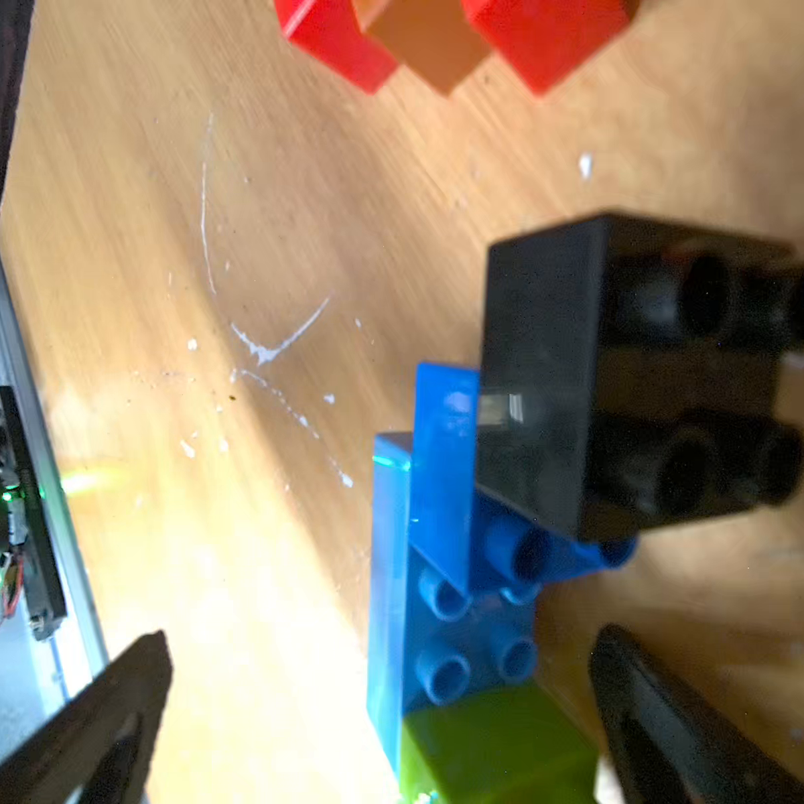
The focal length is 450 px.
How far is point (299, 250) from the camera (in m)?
0.145
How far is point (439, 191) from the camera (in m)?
0.110
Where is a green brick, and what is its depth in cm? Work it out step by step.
Position in the image: (533, 744)
Endpoints: (401, 743), (591, 743)
Span in the image = 591 - 401 = 190 px
Real span ≈ 3.6 cm
Distance from the camera = focal length * real span / span in the image = 450 * 3.6 / 190 = 8.5 cm
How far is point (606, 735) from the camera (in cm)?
9.3
